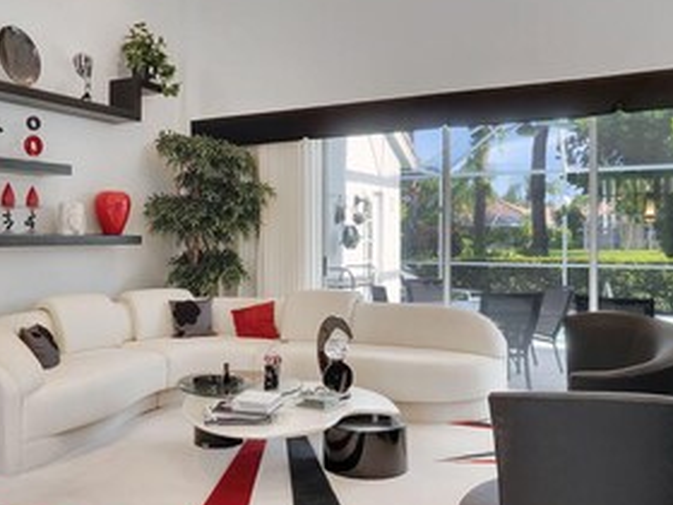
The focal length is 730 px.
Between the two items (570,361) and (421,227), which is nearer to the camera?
(570,361)

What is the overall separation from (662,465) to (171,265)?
17.6 feet

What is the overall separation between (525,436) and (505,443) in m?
0.07

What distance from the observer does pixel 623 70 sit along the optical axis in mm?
5721

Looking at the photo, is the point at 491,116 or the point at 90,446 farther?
the point at 491,116

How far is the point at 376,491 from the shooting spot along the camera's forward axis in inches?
153

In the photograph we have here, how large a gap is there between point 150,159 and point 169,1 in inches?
62.5

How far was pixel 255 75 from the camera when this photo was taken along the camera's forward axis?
709 cm

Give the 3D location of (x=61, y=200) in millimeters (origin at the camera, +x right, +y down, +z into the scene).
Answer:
(-2287, -430, 5885)

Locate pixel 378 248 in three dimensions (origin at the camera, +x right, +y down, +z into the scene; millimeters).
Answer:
(398, -40, 7358)

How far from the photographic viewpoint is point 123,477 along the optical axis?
4.02 meters

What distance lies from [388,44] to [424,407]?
3.20m

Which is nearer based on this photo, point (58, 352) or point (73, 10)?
point (58, 352)

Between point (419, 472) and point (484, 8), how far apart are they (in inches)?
153

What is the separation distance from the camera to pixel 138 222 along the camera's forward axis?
671 cm

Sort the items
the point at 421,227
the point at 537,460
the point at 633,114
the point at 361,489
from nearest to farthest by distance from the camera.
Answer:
the point at 537,460 → the point at 361,489 → the point at 633,114 → the point at 421,227

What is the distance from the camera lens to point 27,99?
17.6 ft

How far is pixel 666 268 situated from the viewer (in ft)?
20.8

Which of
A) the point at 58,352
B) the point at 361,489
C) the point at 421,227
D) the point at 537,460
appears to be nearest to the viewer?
the point at 537,460

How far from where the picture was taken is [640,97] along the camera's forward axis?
566 centimetres

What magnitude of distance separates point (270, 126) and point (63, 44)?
2.03 meters

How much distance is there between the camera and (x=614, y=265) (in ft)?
20.8

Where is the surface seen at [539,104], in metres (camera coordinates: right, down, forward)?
(1.60, -1.18, 5.98)
